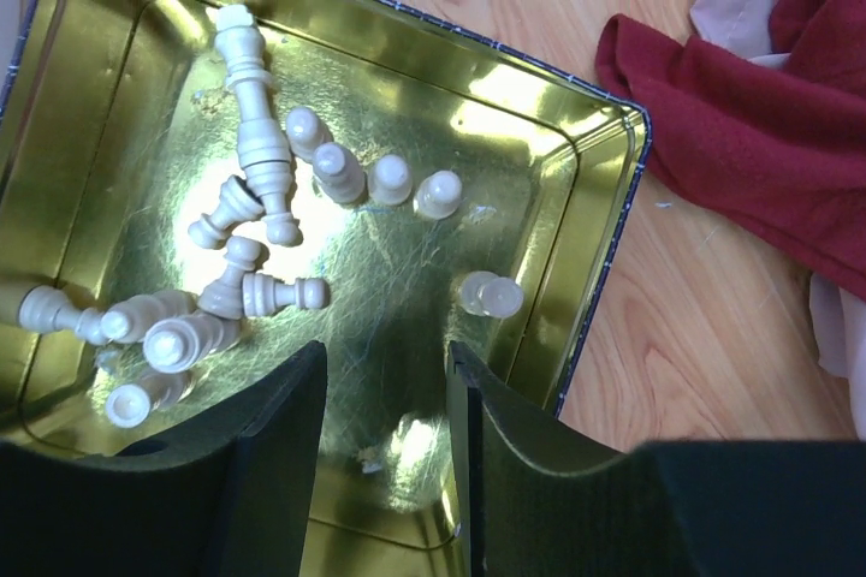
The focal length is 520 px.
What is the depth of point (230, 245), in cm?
17.6
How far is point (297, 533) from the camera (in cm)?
10.5
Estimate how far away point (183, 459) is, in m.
0.06
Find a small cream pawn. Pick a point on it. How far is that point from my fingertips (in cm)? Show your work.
Where the fingertips would meet: pixel (385, 353), depth ≈ 14.9 cm
Small cream pawn: pixel (221, 295), depth ≈ 17.5 cm
Forward = object depth − fingertip depth = 17.5 − 14.9 = 2.6 cm
Right of the fingertips ≈ -5.7 cm
Down from the fingertips ≈ -1.6 cm
Total distance = √(forward² + right² + down²) = √(2.6² + (-5.7)² + (-1.6)²) = 6.5 cm
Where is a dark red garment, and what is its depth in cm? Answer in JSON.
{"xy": [788, 144], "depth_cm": 15.2}
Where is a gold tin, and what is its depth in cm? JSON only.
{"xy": [108, 167], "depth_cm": 18.4}
